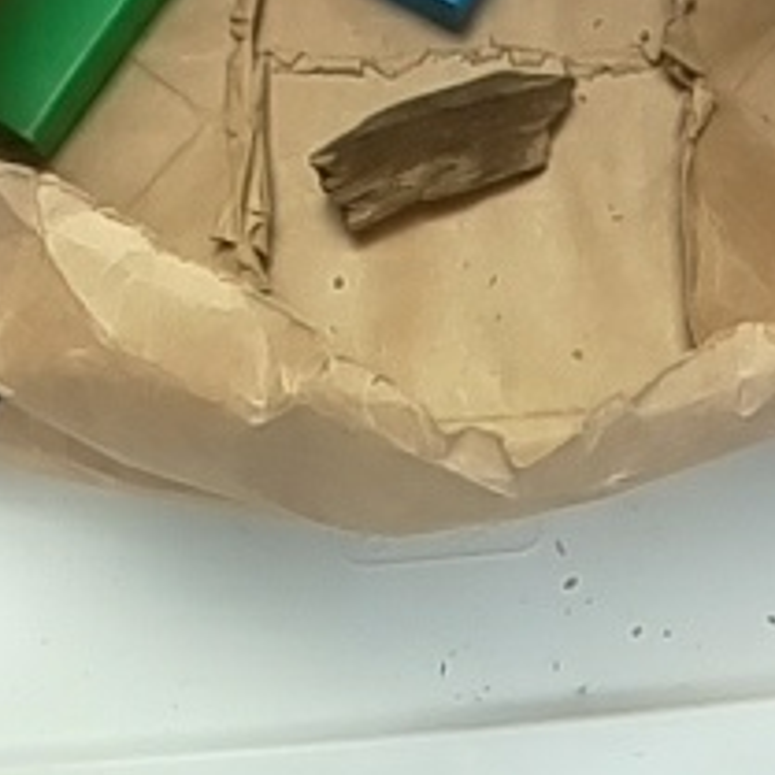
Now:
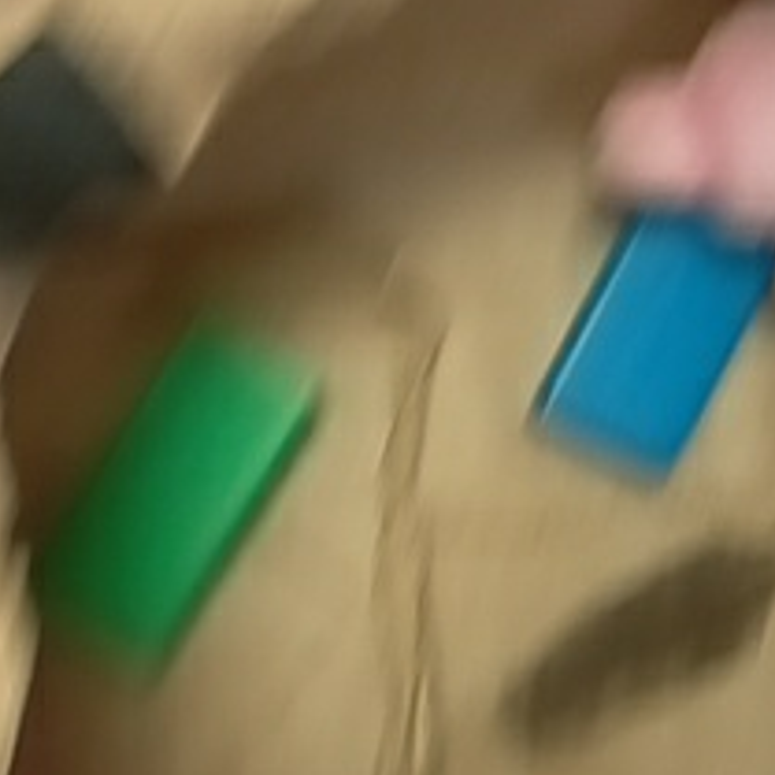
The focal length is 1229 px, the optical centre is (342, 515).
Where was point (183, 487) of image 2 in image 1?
[66, 7]
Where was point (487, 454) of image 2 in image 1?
[321, 8]
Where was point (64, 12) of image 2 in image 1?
out of view
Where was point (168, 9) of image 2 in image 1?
out of view
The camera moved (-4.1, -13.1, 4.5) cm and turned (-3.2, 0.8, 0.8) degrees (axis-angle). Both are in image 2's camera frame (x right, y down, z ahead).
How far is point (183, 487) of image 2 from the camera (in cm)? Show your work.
Same point in image 1: (66, 7)
Lens distortion: too large to triangulate
Estimated depth ≈ 23.6 cm
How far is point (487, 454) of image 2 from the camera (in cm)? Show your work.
Same point in image 1: (321, 8)
Lens distortion: small
Corrected for the turn = (321, 8) rotated by (3.2, -0.8, -0.8) degrees = (295, -74)
Parallax in y = -74 - 454 = -528 px
Pixels from centre = -74 - 515 = -589 px
Depth = (focal length × move down - pixels from centre × move ahead) / parallax = (1229 × (-13.1) - (-589) × 4.5) / (-528) = (-16099.9 - (-2650.5)) / (-528) = -13449.4 / (-528) = 25.5 cm
